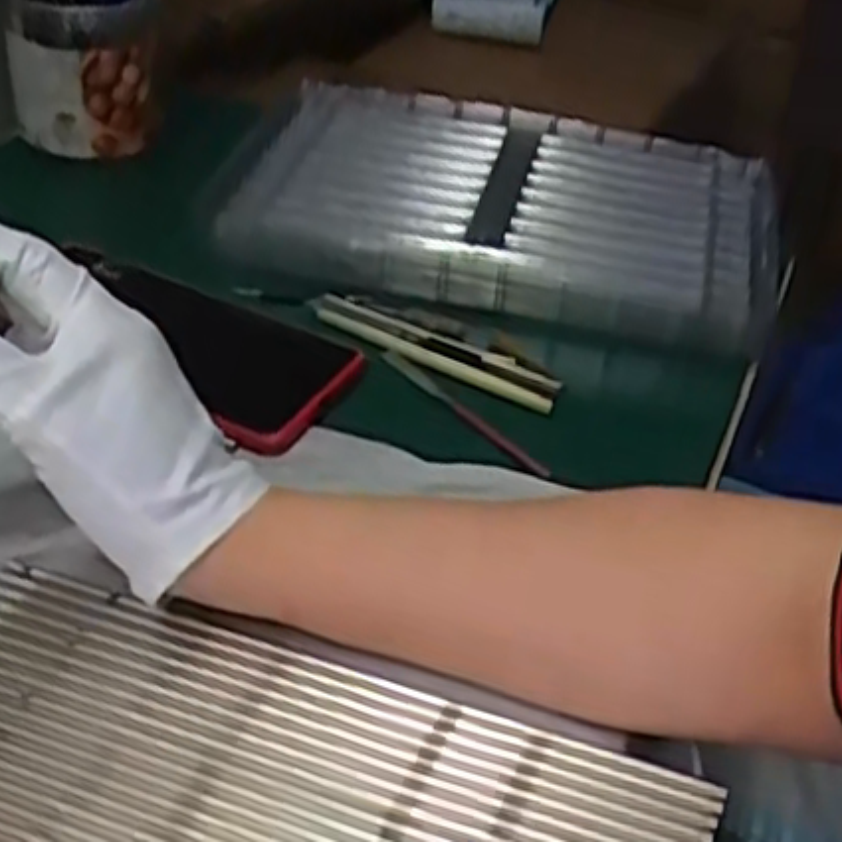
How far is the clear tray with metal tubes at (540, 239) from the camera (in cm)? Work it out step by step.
Endpoints: (236, 170), (778, 272)
Real size: about 30.5 cm
Size in the image = sqrt((778 - 236)^2 + (272 - 170)^2) = 552 px
Focal length: about 1230 px
Depth = focal length * real size / size in the image = 1230 * 30.5 / 552 = 68.0 cm
